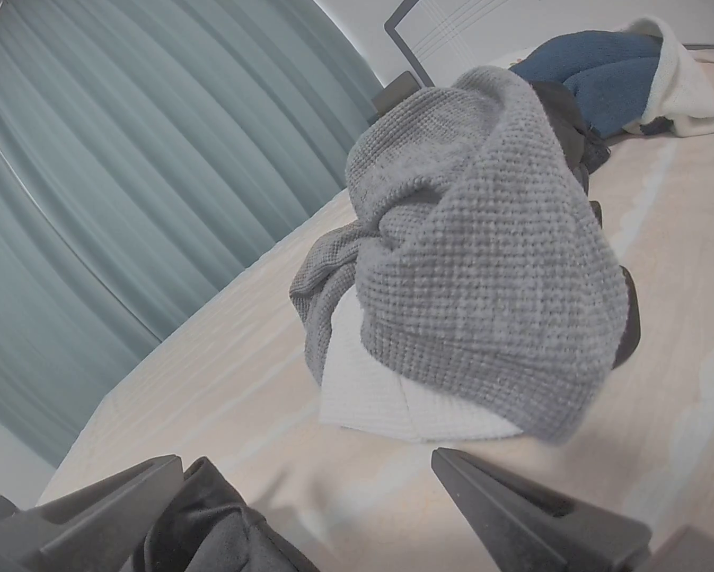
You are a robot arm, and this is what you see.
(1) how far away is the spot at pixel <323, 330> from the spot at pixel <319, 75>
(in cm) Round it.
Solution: Around 148 cm.
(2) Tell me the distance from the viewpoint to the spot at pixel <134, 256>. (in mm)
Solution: I'd estimate 1031 mm.
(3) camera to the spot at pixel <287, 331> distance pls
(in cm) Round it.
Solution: 28 cm from the camera.
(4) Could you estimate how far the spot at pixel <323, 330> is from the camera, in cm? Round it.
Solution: Maybe 17 cm.
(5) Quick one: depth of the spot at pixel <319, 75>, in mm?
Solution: Approximately 1181 mm.
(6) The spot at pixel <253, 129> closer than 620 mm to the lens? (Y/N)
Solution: N
